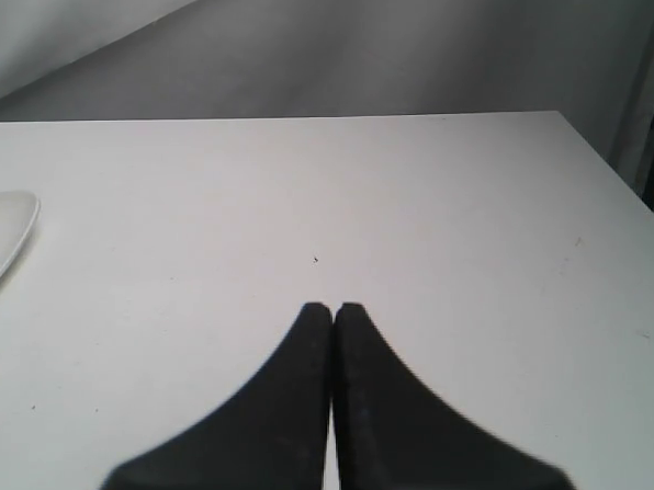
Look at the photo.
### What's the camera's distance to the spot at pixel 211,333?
37.3 cm

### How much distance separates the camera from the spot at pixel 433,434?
6.7 cm

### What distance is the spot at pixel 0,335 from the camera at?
37.3 cm

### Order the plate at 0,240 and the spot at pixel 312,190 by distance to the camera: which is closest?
the plate at 0,240

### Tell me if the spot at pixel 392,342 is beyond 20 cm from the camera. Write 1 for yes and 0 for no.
1

